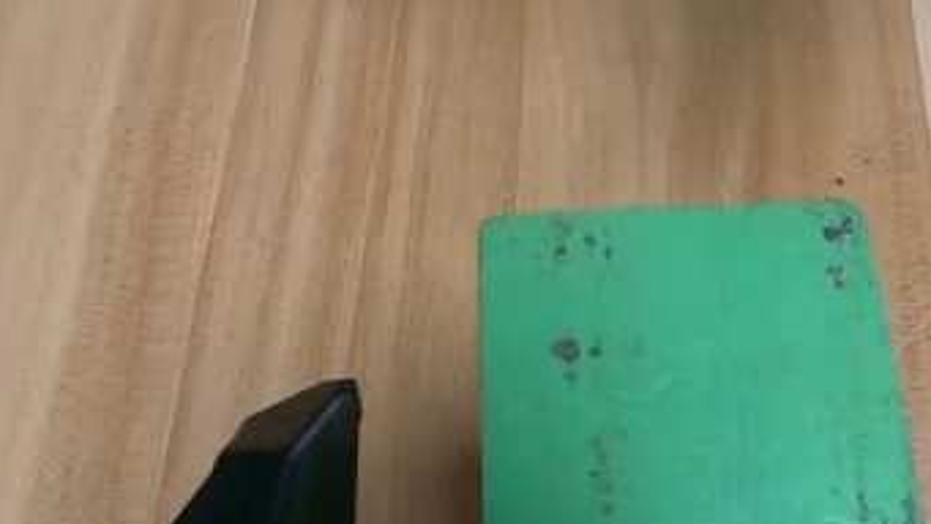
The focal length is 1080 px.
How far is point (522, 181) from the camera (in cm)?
20.8
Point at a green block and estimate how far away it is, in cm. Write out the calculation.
Pixel: (694, 443)
Edges: (485, 439), (905, 423)
Size in the image = √((905 − 485)² + (439 − 423)²) = 420 px
Actual size ≈ 4.1 cm
Distance from the camera = focal length × actual size / size in the image = 1080 × 4.1 / 420 = 10.5 cm
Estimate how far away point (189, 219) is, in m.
0.20
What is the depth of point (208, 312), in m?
0.20
